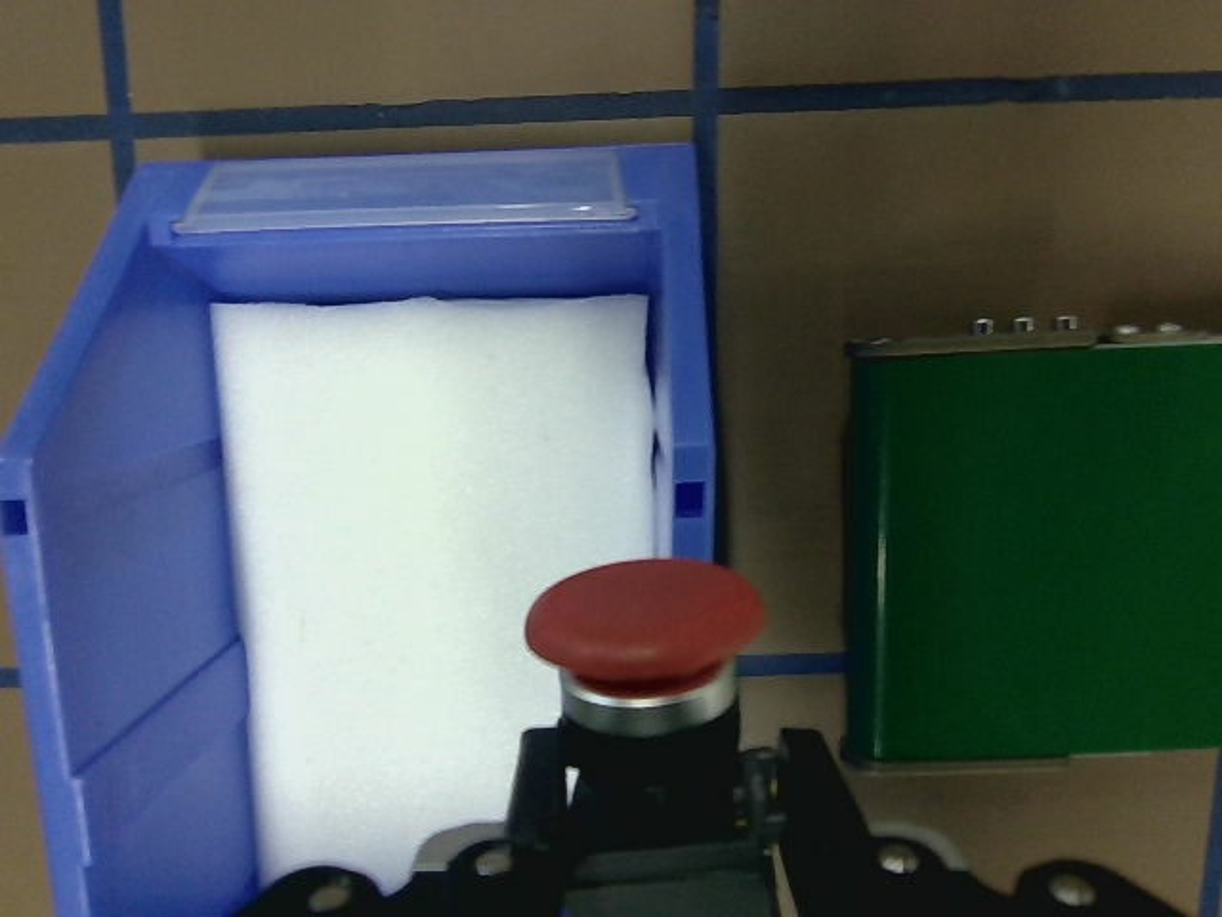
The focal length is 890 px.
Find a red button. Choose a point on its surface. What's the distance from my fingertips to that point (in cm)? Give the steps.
Where the fingertips would meet: at (684, 779), depth ~ 16.0 cm
Red button: at (634, 625), depth ~ 14.1 cm
Forward = object depth - fingertip depth = 14.1 - 16.0 = -1.9 cm
Right of the fingertips ~ -0.9 cm
Down from the fingertips ~ -3.1 cm
Straight-line distance = sqrt(forward**2 + right**2 + down**2) = sqrt((-1.9)**2 + (-0.9)**2 + (-3.1)**2) = 3.7 cm
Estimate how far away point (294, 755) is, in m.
0.38
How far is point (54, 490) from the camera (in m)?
0.26
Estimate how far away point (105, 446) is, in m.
0.28
